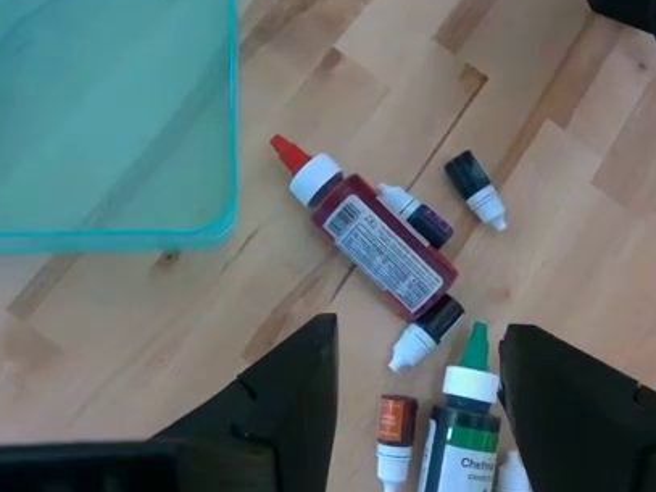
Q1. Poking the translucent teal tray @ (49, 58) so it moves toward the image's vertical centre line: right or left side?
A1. left

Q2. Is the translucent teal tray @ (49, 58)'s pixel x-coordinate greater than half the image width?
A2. no

